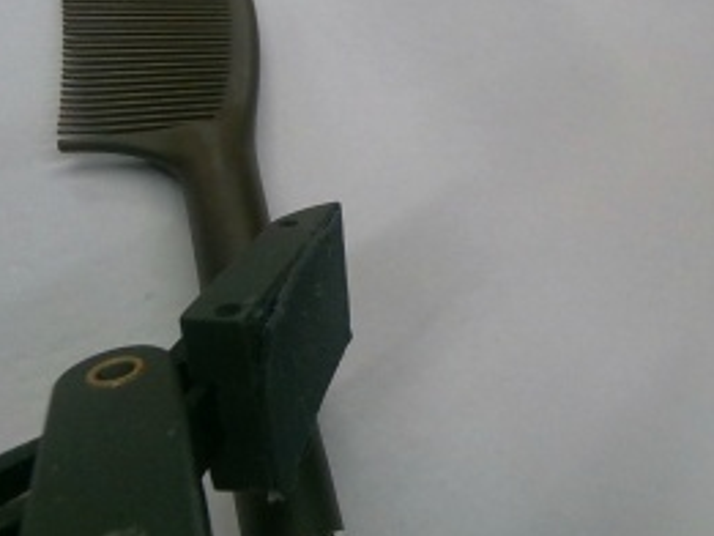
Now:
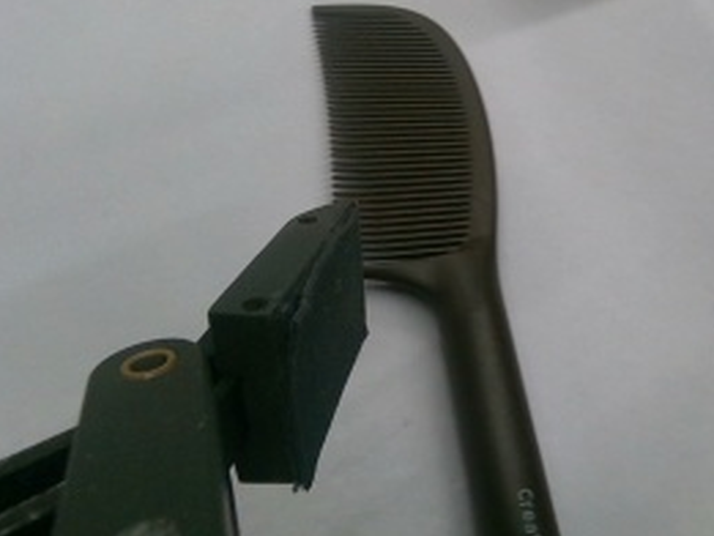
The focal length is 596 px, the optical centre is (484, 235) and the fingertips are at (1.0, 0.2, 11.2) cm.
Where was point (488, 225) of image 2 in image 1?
[246, 97]
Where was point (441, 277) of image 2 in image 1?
[188, 148]
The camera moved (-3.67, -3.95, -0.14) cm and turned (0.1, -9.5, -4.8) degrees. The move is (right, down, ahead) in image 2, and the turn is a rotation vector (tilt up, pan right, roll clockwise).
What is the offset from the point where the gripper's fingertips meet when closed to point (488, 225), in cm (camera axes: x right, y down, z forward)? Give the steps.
Same point in image 1: (246, 97)
Lens distortion: small
Without the rotation = (246, 97) rotated by (-0.1, 9.5, 4.8) degrees = (366, 90)
Shift in y = 90 - 225 = -135 px
Pixels from centre = 90 - 235 = -145 px
Depth = (focal length * move down - pixels from centre * move ahead) / shift = (596 * (-3.95) - (-145) * (-0.14)) / (-135) = (-2354.2 - 20.3) / (-135) = -2374.5 / (-135) = 17.6 cm
Right of the camera = (x - centre x) * depth / focal length = (488 - 484) * 17.6 / 596 = 0.1 cm
Down from the camera = (y - centre y) * depth / focal length = (225 - 235) * 17.6 / 596 = -0.3 cm
From the fingertips = (right, down, depth) - fingertips = (0.1, -0.3, 17.6) - (1.0, 0.2, 11.2) = (-0.9, -0.5, 6.4) cm
Between the fingers? no
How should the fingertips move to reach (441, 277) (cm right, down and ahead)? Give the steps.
Same point in image 1: (188, 148)
Lens distortion: small
Without the rotation = (188, 148) rotated by (-0.1, 9.5, 4.8) degrees = (310, 136)
Shift in y = 136 - 277 = -141 px
Pixels from centre = 136 - 235 = -99 px
Depth = (focal length * move down - pixels from centre * move ahead) / shift = (596 * (-3.95) - (-99) * (-0.14)) / (-141) = (-2354.2 - 13.86) / (-141) = -2368.06 / (-141) = 16.8 cm
Right of the camera = (x - centre x) * depth / focal length = (441 - 484) * 16.8 / 596 = -1.2 cm
Down from the camera = (y - centre y) * depth / focal length = (277 - 235) * 16.8 / 596 = 1.2 cm
From the fingertips = (right, down, depth) - fingertips = (-1.2, 1.2, 16.8) - (1.0, 0.2, 11.2) = (-2.2, 1.0, 5.6) cm
Between the fingers? no
